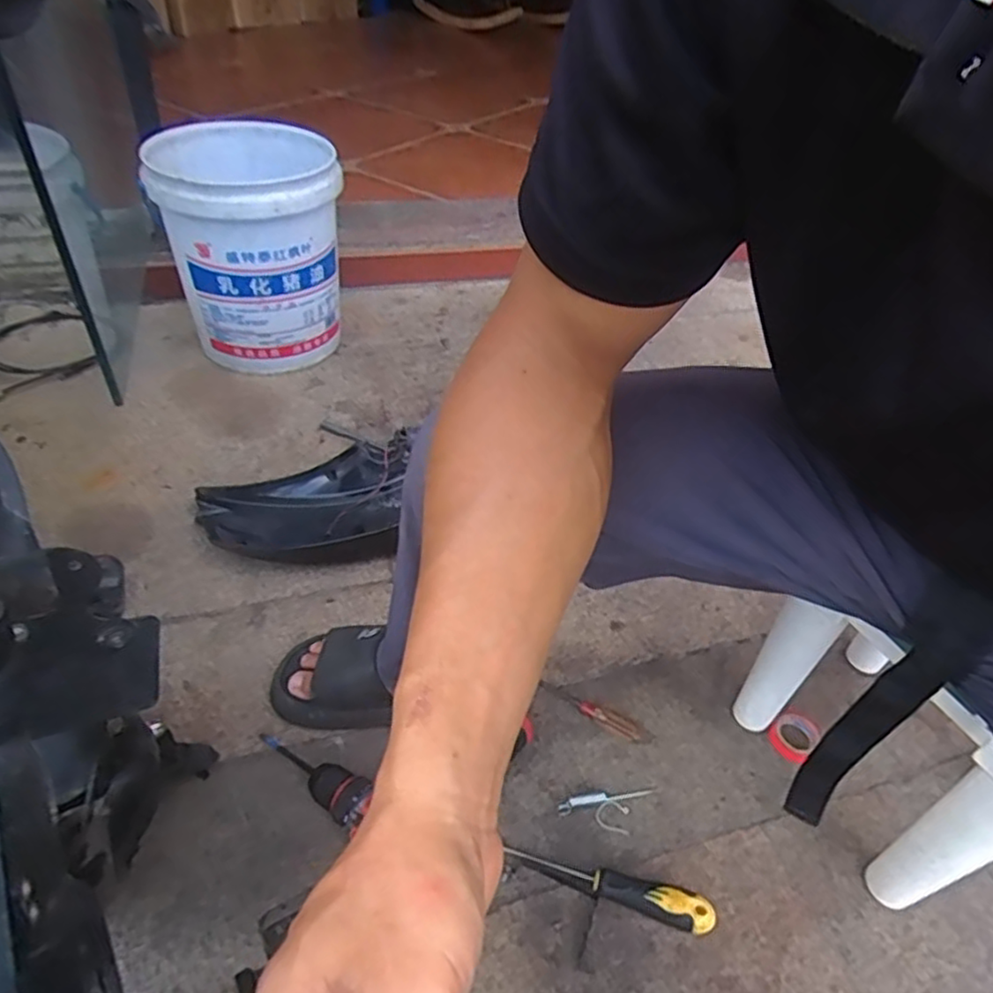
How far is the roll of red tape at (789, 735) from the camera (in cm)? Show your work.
Opposite edges: (772, 722), (812, 750)
Real size ≈ 5.5 cm
Apparent size = √((812 - 772)² + (750 - 722)²) = 49 px
Focal length ≈ 670 px
Distance = focal length × real size / apparent size = 670 × 5.5 / 49 = 75.2 cm
